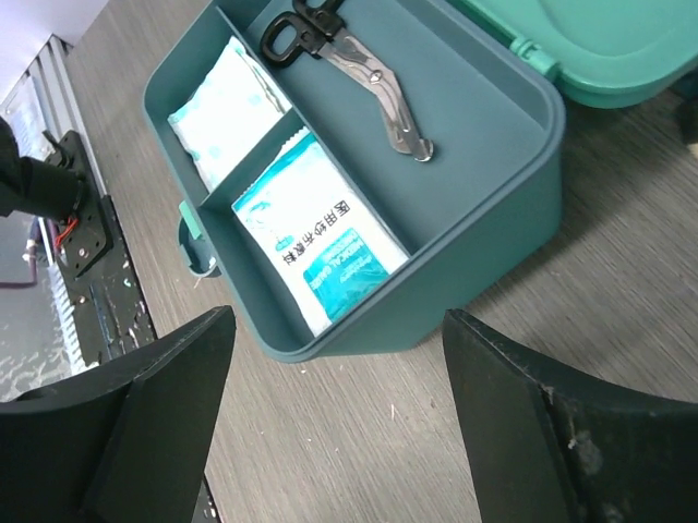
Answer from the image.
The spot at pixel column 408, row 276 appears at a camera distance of 17 cm.
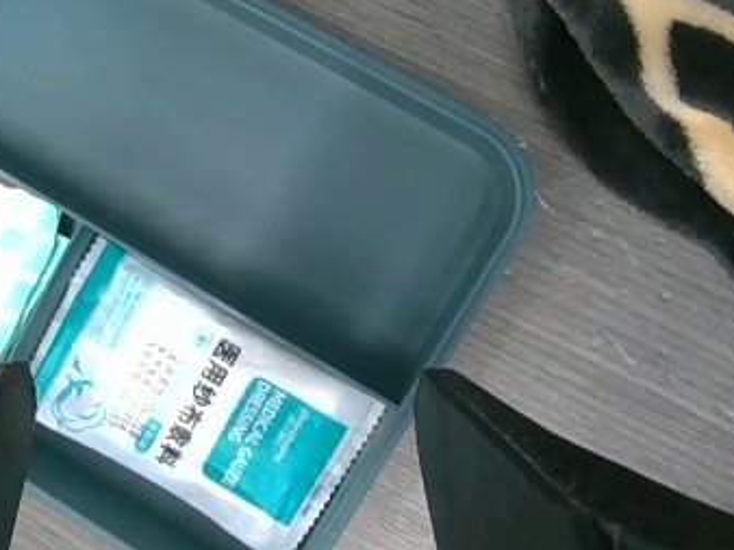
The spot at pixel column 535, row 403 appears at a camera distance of 26 cm.
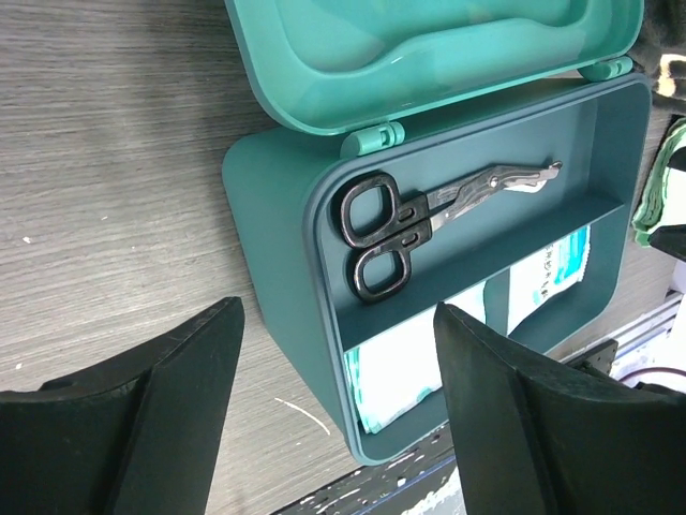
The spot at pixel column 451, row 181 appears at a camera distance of 20 cm.
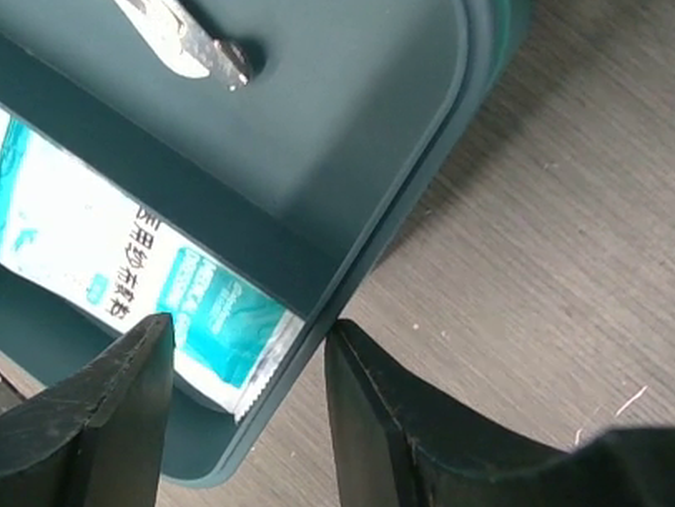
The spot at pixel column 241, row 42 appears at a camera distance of 15 cm.
